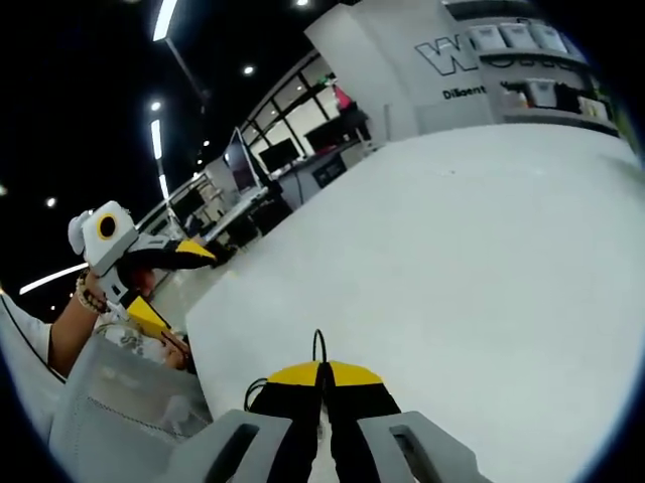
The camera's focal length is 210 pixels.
What is the depth value of the spot at column 265, row 372?
Answer: Approx. 0.21 m.
What is the depth value of the spot at column 287, row 124?
Answer: Approx. 3.59 m.
What is the depth value of the spot at column 317, row 186?
Answer: Approx. 2.14 m.
What is the depth value of the spot at column 269, row 259?
Answer: Approx. 0.46 m.
What is the depth value of the spot at column 312, row 173?
Answer: Approx. 2.08 m.
What is the depth value of the spot at column 329, row 105?
Answer: Approx. 2.84 m.
